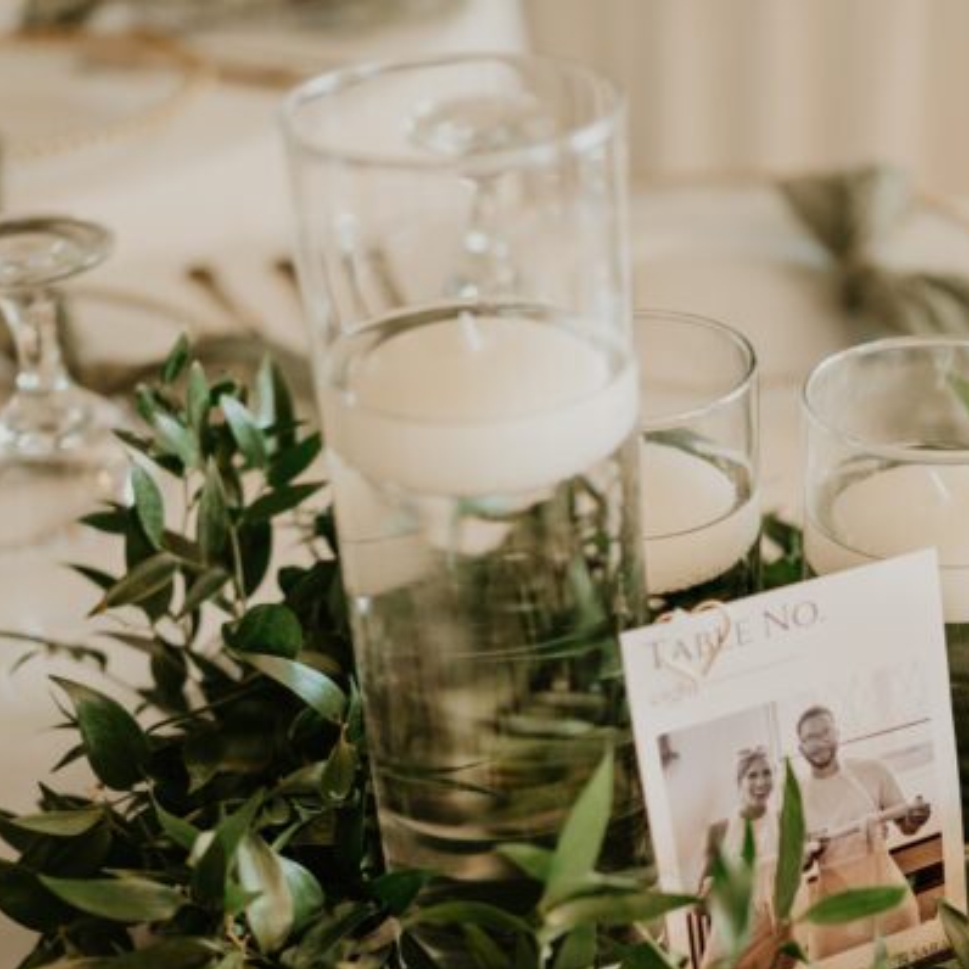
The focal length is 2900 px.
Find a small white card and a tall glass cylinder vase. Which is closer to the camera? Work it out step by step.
Small white card: pixel (836, 748), depth: about 88.8 cm
Tall glass cylinder vase: pixel (473, 429), depth: about 79.3 cm
Comparison: 79.3 < 88.8
Closer: tall glass cylinder vase
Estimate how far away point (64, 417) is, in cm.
117.9
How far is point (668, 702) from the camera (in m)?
0.854
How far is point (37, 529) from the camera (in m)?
1.216
